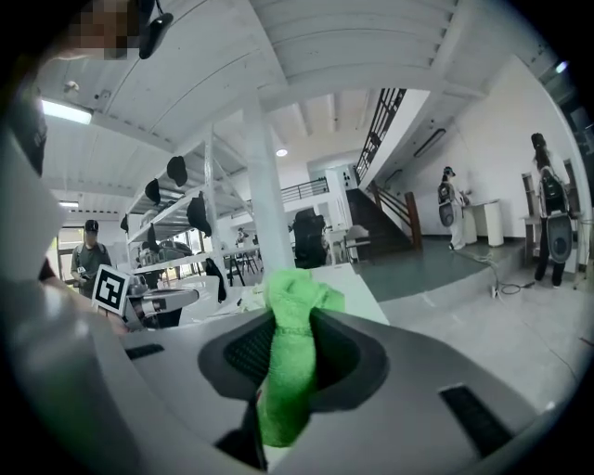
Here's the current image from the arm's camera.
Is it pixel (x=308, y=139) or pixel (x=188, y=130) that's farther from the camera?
I think pixel (x=308, y=139).

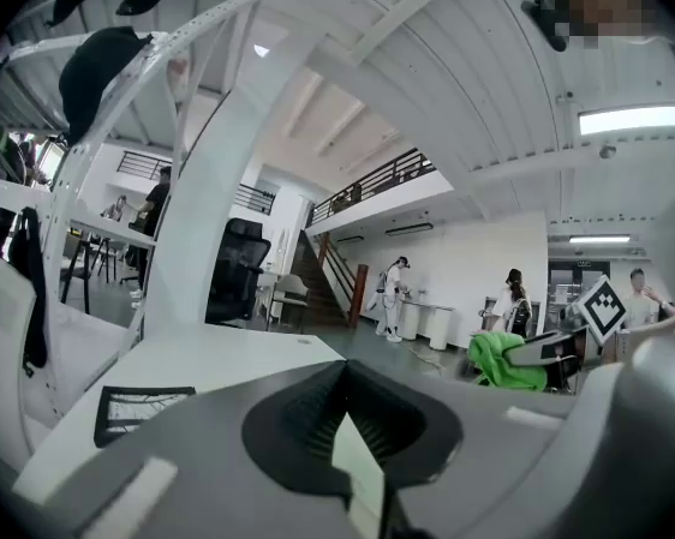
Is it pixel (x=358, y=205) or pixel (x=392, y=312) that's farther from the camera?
I think pixel (x=358, y=205).

